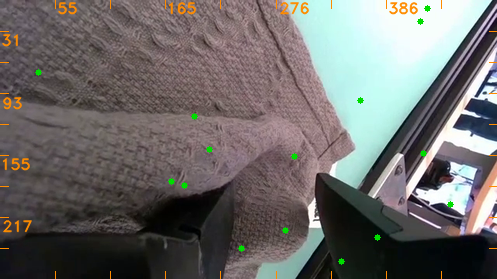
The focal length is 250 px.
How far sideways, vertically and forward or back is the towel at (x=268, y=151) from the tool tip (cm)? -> Left by 0.3 cm, up by 1.6 cm and back by 0.3 cm
